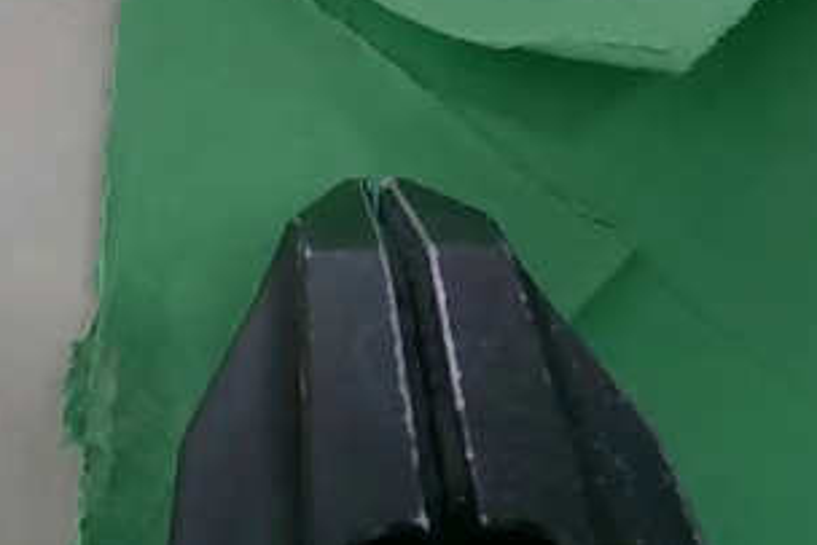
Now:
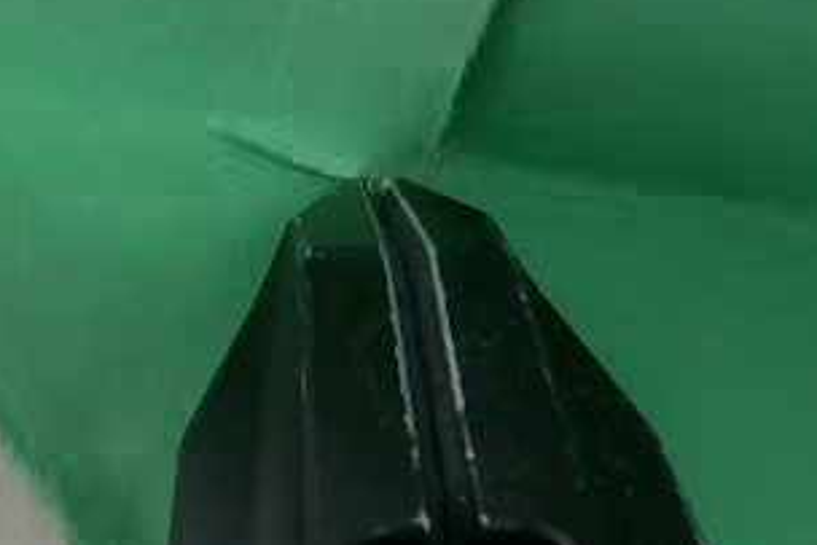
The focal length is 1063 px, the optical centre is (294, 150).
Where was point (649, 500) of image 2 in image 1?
on the gripper
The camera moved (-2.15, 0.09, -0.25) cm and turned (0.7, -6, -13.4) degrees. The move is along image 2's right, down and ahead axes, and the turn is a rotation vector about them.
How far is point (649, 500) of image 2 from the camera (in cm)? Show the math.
Match in image 1: it moves with the camera, so can't triangulate
Depth ~ 6.2 cm
